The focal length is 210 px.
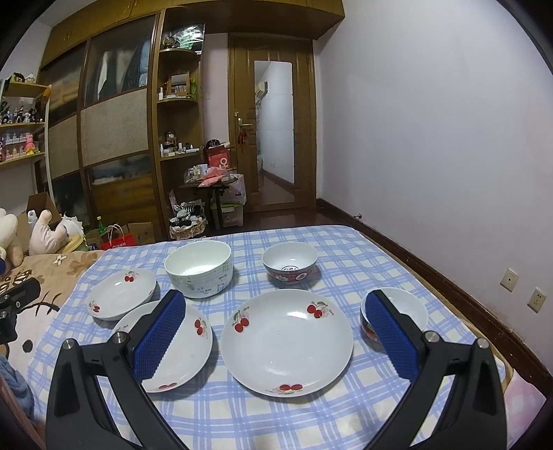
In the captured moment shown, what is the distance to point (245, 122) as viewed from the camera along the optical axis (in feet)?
6.248

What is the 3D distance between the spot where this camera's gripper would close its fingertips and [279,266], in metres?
0.337

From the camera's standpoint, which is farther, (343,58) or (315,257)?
(343,58)

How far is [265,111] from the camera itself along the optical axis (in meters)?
1.950

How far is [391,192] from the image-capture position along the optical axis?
1.287m

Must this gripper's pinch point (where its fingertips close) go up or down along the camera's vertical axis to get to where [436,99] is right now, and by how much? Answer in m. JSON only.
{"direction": "up", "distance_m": 0.741}

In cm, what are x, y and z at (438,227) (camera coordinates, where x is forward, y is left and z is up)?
(93.6, -90.4, 1.3)

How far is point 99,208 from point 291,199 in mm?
1976

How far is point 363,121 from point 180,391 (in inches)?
71.21

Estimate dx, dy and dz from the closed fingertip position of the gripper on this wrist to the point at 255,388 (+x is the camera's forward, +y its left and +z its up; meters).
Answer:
(0.075, 0.026, -0.154)

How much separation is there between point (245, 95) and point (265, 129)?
0.422 metres

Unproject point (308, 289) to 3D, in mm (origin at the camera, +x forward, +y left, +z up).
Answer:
(403, -65, -117)

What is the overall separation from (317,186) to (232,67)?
1.611 metres

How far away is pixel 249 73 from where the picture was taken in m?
1.710

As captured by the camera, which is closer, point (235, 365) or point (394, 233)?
point (235, 365)

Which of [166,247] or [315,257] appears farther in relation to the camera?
[166,247]

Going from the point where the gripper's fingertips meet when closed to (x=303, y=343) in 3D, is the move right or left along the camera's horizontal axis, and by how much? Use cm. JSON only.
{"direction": "right", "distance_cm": 4.1}

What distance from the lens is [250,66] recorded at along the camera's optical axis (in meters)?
1.683

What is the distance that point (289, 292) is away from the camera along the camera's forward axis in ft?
1.144

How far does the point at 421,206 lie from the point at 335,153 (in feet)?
3.678

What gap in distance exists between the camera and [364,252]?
534 millimetres

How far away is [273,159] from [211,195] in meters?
0.811

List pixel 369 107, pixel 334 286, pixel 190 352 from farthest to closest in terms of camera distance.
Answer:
pixel 369 107 > pixel 334 286 > pixel 190 352

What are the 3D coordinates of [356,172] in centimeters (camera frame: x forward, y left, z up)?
(165.5, -67.7, 48.0)

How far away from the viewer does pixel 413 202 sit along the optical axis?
110.1 cm

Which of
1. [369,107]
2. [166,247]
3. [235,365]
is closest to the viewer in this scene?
[235,365]

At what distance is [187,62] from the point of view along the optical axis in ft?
4.065
